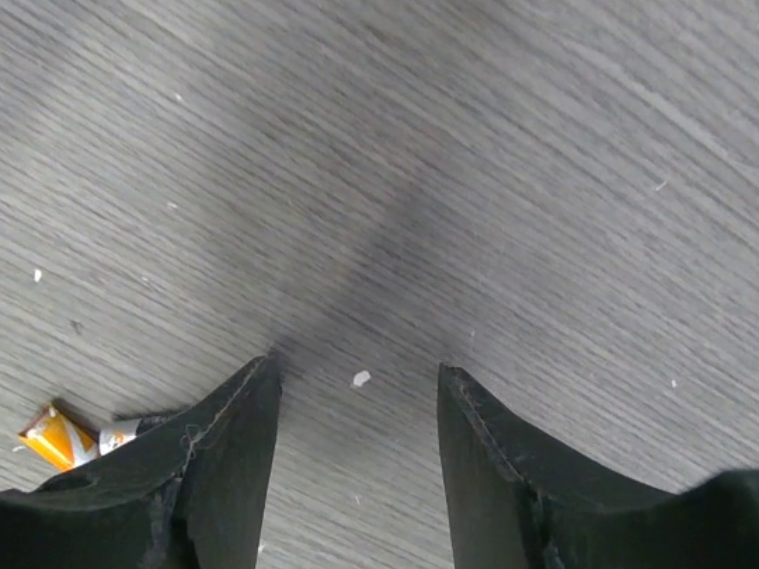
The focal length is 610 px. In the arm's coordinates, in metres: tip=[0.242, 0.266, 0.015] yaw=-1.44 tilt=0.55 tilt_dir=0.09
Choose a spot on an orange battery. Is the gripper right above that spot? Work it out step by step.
Orange battery: pixel (52, 436)
Going straight down, the gripper lands at: (355, 371)
Error right in the picture ≈ -0.073 m
Error up in the picture ≈ -0.014 m
Picture right, in the arm's axes = (cos(yaw), sin(yaw)) = (cos(-1.44), sin(-1.44)) = (0.130, -0.991)
Picture up, in the arm's axes = (-sin(yaw), cos(yaw)) = (0.991, 0.130)
Move = error right × picture right + error up × picture up = -0.073 × (0.130, -0.991) + (-0.014) × (0.991, 0.130) = (-0.023, 0.071) m
Goal = tip + move = (0.242, 0.266) + (-0.023, 0.071) = (0.219, 0.337) m
Distance to move = √((-0.023)² + 0.071²) = 0.075 m
Lined up (within 0.02 m)? 0.075 ≥ 0.02, so no
